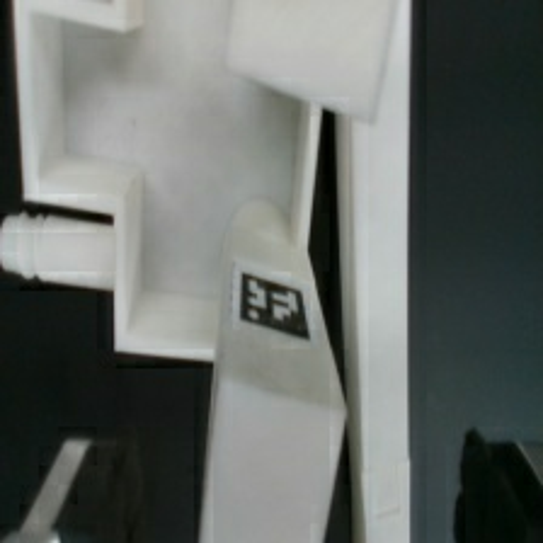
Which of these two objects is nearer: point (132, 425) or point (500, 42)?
point (500, 42)

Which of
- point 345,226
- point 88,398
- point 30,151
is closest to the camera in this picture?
point 30,151

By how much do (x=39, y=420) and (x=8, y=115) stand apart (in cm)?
8.2

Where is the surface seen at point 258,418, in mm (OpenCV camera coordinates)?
(-4, 19, 87)

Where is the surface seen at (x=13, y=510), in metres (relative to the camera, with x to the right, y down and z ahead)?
(-0.134, 0.070, 0.195)

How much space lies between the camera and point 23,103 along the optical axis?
12.8 cm

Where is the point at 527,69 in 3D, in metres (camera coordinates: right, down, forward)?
(0.108, -0.048, 0.165)

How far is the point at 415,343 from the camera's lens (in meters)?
0.189

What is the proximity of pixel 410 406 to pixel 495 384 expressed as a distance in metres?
0.045

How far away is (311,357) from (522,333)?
0.148 metres

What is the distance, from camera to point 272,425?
8.7 cm

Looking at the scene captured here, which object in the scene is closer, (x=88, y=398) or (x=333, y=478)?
(x=333, y=478)

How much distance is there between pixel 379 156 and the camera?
0.137 m

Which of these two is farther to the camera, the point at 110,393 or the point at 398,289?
the point at 110,393

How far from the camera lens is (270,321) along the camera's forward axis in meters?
0.106

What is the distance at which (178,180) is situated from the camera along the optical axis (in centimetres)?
16.1

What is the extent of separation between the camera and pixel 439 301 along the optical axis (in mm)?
186

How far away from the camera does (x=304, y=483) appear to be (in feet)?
0.298

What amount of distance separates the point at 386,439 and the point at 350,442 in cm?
2.8

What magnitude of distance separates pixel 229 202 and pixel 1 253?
0.289ft

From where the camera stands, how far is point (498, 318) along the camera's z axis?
19.0 centimetres

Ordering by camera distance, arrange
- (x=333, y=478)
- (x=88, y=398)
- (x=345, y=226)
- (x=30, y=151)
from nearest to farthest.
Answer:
(x=333, y=478), (x=30, y=151), (x=345, y=226), (x=88, y=398)

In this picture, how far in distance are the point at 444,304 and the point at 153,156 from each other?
0.459 ft
